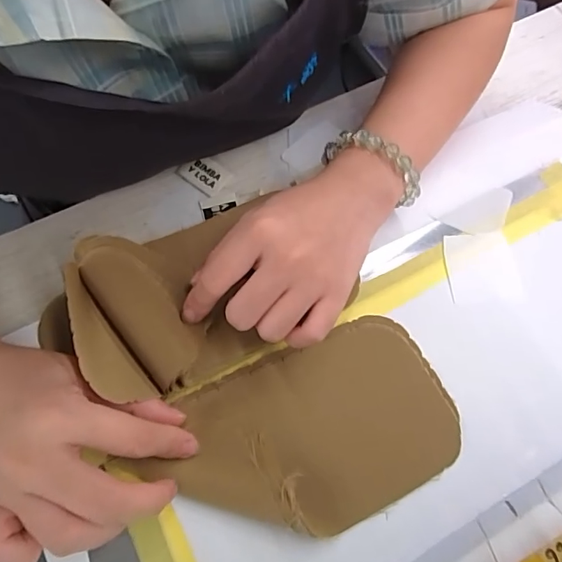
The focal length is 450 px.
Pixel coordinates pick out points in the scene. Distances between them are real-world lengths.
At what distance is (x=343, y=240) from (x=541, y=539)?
19.4 centimetres

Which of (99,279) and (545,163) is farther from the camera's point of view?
(545,163)

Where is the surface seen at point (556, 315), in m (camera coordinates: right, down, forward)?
(0.178, 0.022, 0.291)

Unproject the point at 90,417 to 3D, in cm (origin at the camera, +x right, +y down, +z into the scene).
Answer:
(-8.7, 6.3, 20.6)

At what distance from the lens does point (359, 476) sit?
249mm

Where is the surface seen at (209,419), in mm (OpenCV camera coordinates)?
(-41, 80, 258)

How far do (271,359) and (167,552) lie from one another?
11.5 cm

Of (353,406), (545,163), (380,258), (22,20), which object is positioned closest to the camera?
(22,20)

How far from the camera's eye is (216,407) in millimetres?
261

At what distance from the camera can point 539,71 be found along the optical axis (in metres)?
0.41

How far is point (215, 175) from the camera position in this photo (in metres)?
0.35

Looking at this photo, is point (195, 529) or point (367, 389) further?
point (367, 389)

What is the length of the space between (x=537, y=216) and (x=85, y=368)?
0.31 metres

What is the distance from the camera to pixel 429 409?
0.27 m

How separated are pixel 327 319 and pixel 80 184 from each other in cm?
20.2

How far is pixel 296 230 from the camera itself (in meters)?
0.24

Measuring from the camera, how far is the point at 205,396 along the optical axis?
0.26 metres

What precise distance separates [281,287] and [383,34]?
0.22 m

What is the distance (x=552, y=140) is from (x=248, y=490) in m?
0.34

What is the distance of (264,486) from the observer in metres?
0.24

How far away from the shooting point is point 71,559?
0.764 feet

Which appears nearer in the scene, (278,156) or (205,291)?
(205,291)

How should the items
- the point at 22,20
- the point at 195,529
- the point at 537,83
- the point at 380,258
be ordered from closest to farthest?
the point at 22,20 → the point at 195,529 → the point at 380,258 → the point at 537,83
